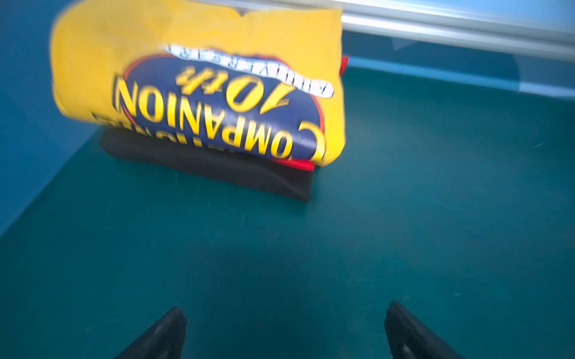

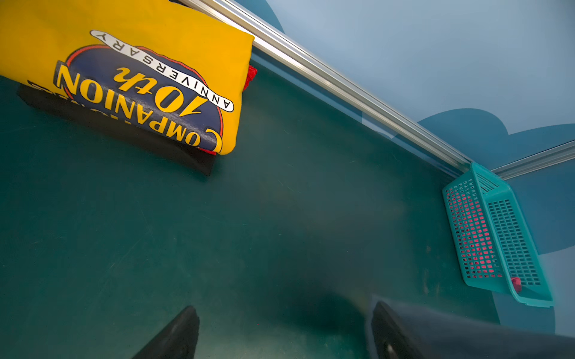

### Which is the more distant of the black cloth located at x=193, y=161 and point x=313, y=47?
point x=313, y=47

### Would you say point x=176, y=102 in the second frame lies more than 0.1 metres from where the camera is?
yes

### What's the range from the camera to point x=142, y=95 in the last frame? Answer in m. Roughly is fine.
0.22 metres

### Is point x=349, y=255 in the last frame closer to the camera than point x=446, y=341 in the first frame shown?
no

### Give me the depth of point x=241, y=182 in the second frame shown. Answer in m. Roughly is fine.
0.33 metres

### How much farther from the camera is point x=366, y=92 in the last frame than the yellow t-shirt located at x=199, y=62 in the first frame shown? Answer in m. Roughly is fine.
0.28 metres

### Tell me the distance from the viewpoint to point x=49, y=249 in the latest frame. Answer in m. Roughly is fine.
0.21 metres

